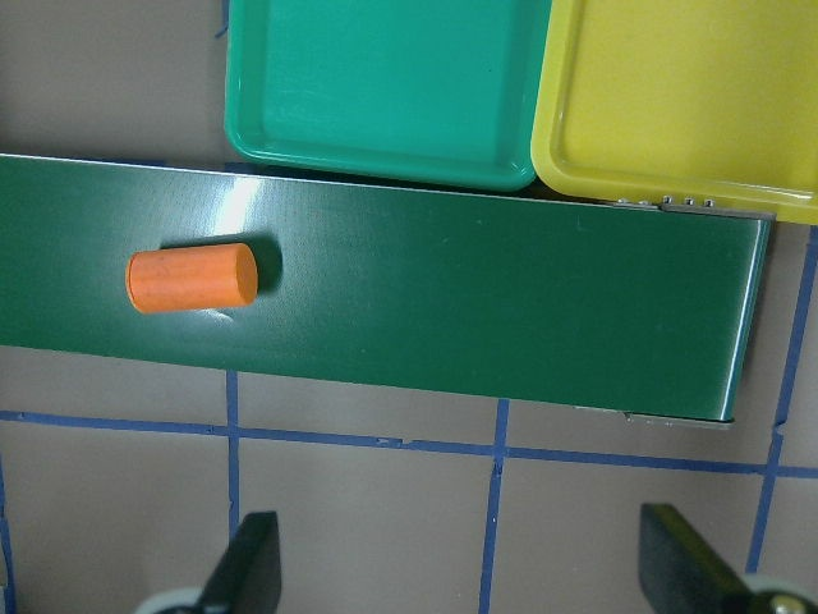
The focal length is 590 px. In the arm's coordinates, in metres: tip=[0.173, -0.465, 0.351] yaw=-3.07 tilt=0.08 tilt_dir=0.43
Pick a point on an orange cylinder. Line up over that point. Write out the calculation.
Orange cylinder: pixel (211, 275)
Going straight down, the gripper lands at: (458, 331)
Error right in the image ≈ -0.173 m
Error up in the image ≈ 0.047 m
Image right, in the arm's axes = (cos(yaw), sin(yaw)) = (cos(-3.07), sin(-3.07)) = (-0.997, -0.072)
Image up, in the arm's axes = (-sin(yaw), cos(yaw)) = (0.072, -0.997)
Move = error right × image right + error up × image up = -0.173 × (-0.997, -0.072) + 0.047 × (0.072, -0.997) = (0.176, -0.034) m
Target = tip + move = (0.173, -0.465) + (0.176, -0.034) = (0.349, -0.499) m
Distance to move = √(0.176² + (-0.034)²) = 0.179 m
Already lined up (within 0.02 m)? 0.179 ≥ 0.02, so no
